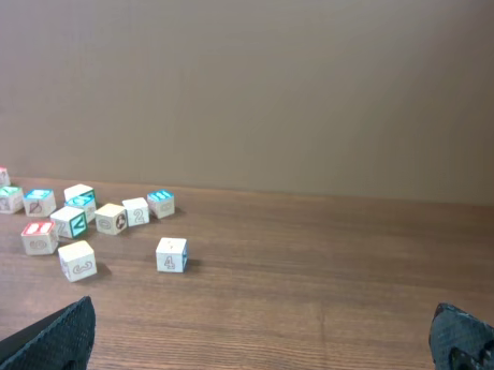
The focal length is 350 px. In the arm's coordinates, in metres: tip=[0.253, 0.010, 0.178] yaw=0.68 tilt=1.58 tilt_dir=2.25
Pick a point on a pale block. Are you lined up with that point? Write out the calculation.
Pale block: at (76, 253)
Spot straight below the gripper: below the picture
Offset right in the picture ~ -0.195 m
Offset up in the picture ~ 0.248 m
Picture right, in the arm's axes = (cos(yaw), sin(yaw)) = (cos(0.68), sin(0.68)) = (0.778, 0.629)
Picture up, in the arm's axes = (-sin(yaw), cos(yaw)) = (-0.629, 0.778)
Move = offset right * picture right + offset up * picture up = -0.195 * (0.778, 0.629) + 0.248 * (-0.629, 0.778) = (-0.308, 0.070) m
Target = tip + move = (0.253, 0.010) + (-0.308, 0.070) = (-0.055, 0.080) m
Length of the move = sqrt((-0.308)**2 + 0.070**2) = 0.316 m
Lined up (within 0.02 m)? 0.316 >= 0.02, so no
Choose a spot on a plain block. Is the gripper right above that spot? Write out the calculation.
Plain block: at (135, 205)
Spot straight below the gripper: below the picture
Offset right in the picture ~ -0.172 m
Offset up in the picture ~ 0.373 m
Picture right, in the arm's axes = (cos(yaw), sin(yaw)) = (cos(0.68), sin(0.68)) = (0.778, 0.629)
Picture up, in the arm's axes = (-sin(yaw), cos(yaw)) = (-0.629, 0.778)
Move = offset right * picture right + offset up * picture up = -0.172 * (0.778, 0.629) + 0.373 * (-0.629, 0.778) = (-0.368, 0.182) m
Target = tip + move = (0.253, 0.010) + (-0.368, 0.182) = (-0.115, 0.192) m
Length of the move = sqrt((-0.368)**2 + 0.182**2) = 0.411 m
Lined up (within 0.02 m)? 0.411 >= 0.02, so no
